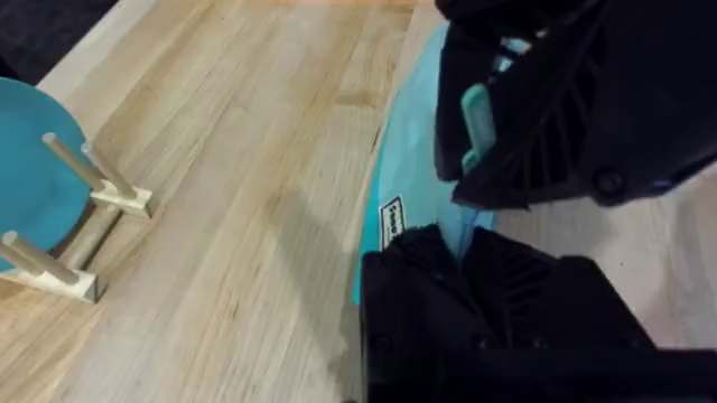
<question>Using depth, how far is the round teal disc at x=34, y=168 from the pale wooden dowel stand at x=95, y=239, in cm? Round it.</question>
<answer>My estimate is 6cm.</answer>
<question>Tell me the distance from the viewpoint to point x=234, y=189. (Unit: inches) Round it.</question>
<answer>It's roughly 12in from the lens.</answer>
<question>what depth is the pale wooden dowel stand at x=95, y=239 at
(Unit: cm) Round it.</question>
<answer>It's about 28cm away.</answer>
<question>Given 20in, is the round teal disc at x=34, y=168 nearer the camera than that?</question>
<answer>Yes</answer>
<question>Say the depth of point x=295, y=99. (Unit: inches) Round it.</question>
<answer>I'd say 15in.</answer>
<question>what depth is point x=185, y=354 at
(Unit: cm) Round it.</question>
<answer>25cm, roughly.</answer>
